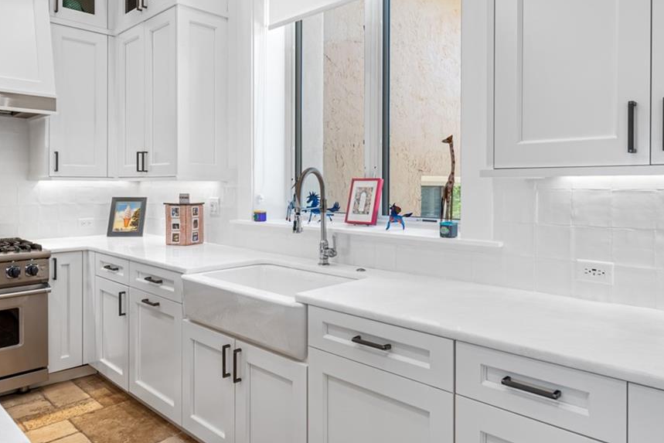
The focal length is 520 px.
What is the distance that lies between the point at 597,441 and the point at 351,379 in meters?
0.76

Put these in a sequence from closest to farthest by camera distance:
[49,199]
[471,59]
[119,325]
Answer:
[471,59] < [119,325] < [49,199]

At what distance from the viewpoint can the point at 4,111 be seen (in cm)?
331

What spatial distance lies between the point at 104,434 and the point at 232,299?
4.10 ft

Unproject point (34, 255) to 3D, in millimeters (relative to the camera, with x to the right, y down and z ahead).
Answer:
(-1780, 195, 3160)

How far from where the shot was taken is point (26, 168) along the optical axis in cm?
373

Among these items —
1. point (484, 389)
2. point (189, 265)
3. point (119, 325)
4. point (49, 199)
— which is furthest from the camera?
point (49, 199)

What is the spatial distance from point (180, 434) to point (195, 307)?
2.69ft

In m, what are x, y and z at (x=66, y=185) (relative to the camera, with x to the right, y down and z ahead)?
(-1.97, -0.28, 3.88)

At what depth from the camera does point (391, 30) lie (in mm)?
2793

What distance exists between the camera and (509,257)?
6.67 ft

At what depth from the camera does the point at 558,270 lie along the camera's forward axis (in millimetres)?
1900

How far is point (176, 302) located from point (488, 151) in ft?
5.48

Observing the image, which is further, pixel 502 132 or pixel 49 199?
pixel 49 199

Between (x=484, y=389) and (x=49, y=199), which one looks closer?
(x=484, y=389)

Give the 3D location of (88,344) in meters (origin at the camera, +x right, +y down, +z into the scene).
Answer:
(-1.57, 0.78, 3.45)

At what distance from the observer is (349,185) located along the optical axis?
10.0 ft

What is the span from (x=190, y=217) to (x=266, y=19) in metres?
1.34

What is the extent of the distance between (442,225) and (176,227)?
1.86m

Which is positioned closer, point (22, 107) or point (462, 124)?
point (462, 124)

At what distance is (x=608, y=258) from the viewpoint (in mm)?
1784

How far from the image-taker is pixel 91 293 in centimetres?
340

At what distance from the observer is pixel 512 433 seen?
54.7 inches
